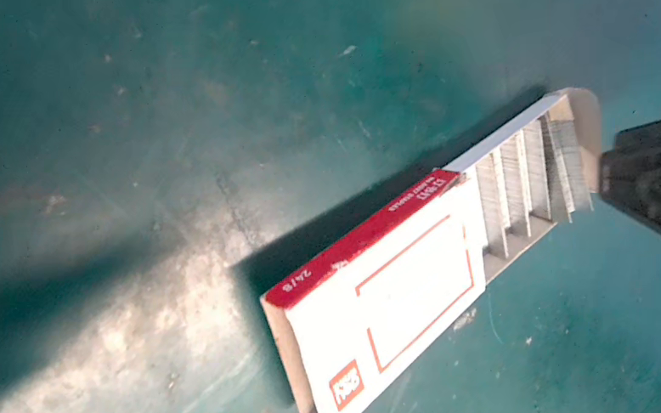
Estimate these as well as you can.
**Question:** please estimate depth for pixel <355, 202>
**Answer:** 6.2 inches

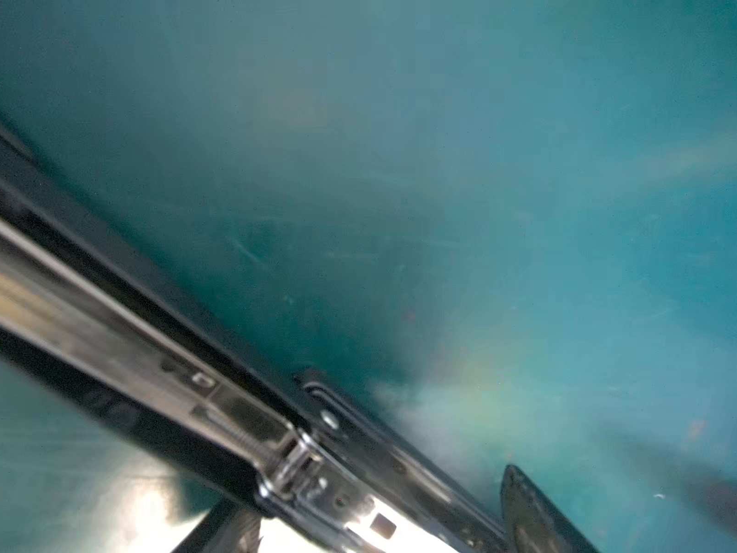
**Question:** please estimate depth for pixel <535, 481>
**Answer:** 5.4 inches

